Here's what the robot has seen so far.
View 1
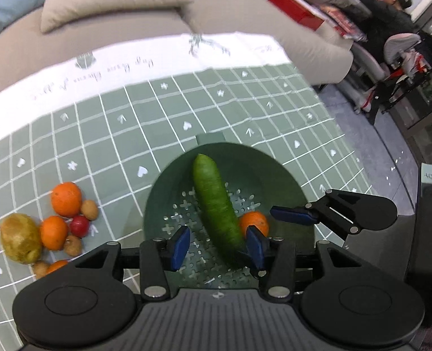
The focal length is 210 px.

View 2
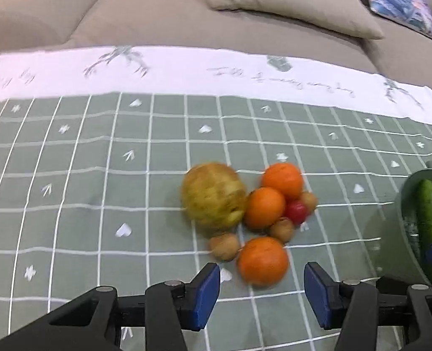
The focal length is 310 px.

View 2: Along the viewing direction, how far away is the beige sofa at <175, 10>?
25.1 inches.
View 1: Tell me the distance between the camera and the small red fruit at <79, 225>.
8.2 inches.
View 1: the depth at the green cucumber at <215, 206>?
9.0 inches.
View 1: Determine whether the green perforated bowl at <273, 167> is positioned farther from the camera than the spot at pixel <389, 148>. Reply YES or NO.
NO.
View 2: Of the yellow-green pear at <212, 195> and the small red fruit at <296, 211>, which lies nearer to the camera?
The yellow-green pear.
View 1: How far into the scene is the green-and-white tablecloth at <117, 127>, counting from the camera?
11.7 inches.
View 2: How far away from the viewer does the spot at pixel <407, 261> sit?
9.0 inches.
